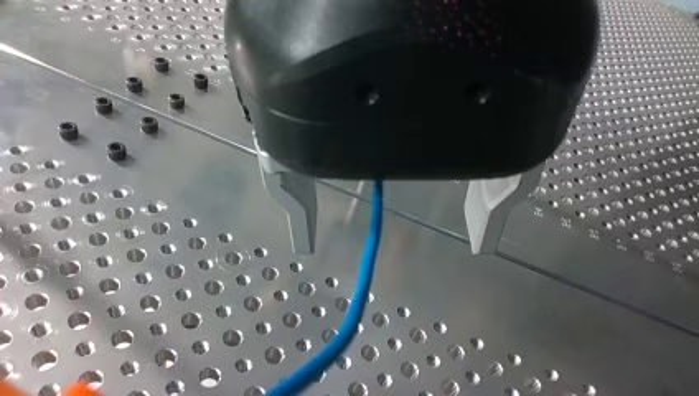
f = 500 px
Tell me the distance between the camera and the surface at column 216, row 335.
8.8 inches
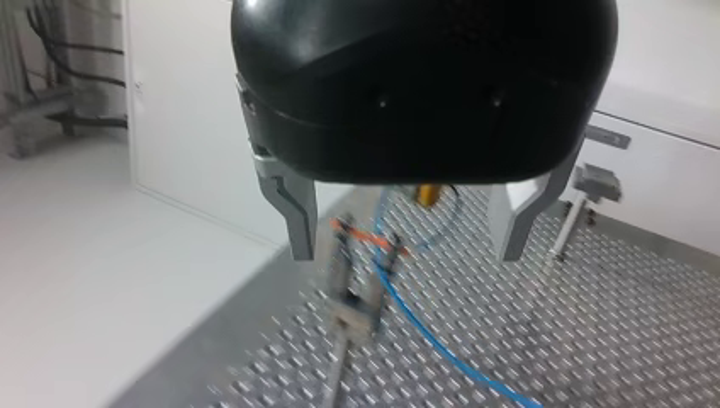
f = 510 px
Tell me the distance between the camera and the surface at column 457, row 342.
17.3 inches
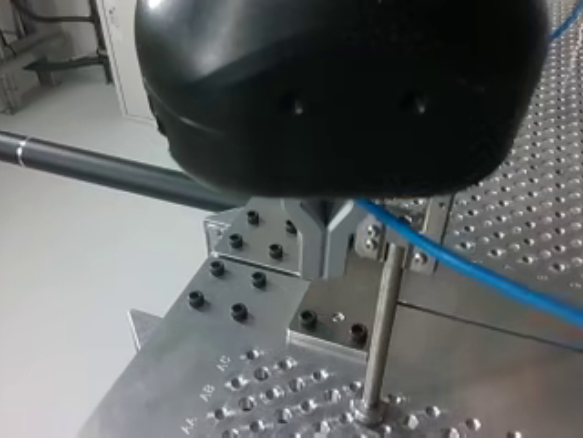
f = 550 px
Tell me the distance between the camera and the surface at column 552, row 291.
13.9 inches
